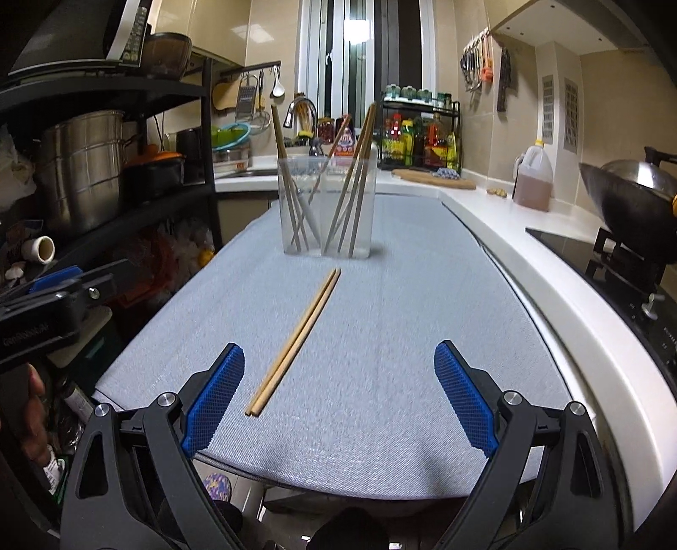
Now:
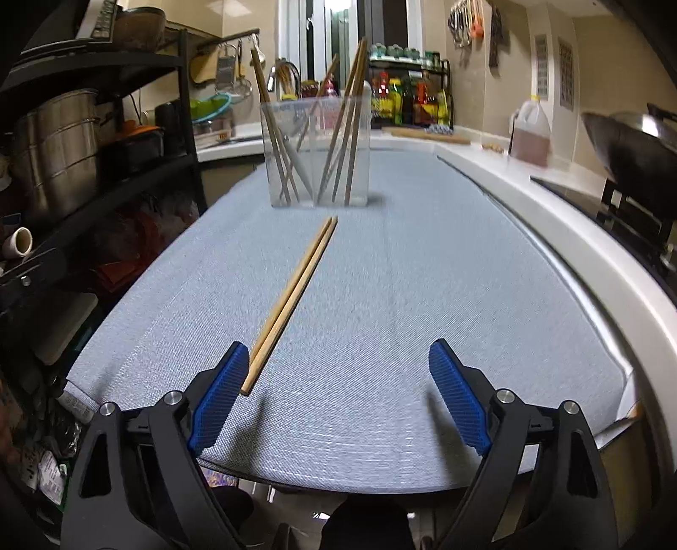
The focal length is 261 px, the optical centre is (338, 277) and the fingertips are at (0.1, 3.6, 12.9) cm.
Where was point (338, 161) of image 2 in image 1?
[345, 216]
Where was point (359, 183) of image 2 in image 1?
[363, 234]
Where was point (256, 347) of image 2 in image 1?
[266, 379]
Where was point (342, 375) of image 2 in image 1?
[331, 407]
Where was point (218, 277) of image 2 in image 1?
[235, 317]
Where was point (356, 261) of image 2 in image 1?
[353, 313]
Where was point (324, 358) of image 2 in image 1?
[318, 393]
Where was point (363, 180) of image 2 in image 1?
[367, 232]
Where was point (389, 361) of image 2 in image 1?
[368, 399]
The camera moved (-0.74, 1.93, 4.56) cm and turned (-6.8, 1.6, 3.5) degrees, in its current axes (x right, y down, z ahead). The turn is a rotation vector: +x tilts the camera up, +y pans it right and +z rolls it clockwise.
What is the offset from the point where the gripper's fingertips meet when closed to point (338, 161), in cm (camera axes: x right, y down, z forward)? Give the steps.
Match in image 1: (345, 216)
Lens distortion: too large to triangulate
Depth by eye ≈ 31.8 cm
Right of the camera ≈ 0.1 cm
Down from the camera ≈ -15.2 cm
From the fingertips = (right, down, depth) - fingertips = (0.1, -15.2, 31.8) - (0.1, 3.6, 12.9) = (0.0, -18.8, 18.9) cm
Between the fingers? no
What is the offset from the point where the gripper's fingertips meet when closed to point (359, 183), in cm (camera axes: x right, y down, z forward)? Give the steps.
Match in image 1: (363, 234)
Lens distortion: too large to triangulate
Depth by eye ≈ 33.6 cm
Right of the camera ≈ 2.9 cm
Down from the camera ≈ -12.7 cm
From the fingertips = (right, down, depth) - fingertips = (2.9, -12.7, 33.6) - (0.1, 3.6, 12.9) = (2.8, -16.3, 20.7) cm
Between the fingers? no
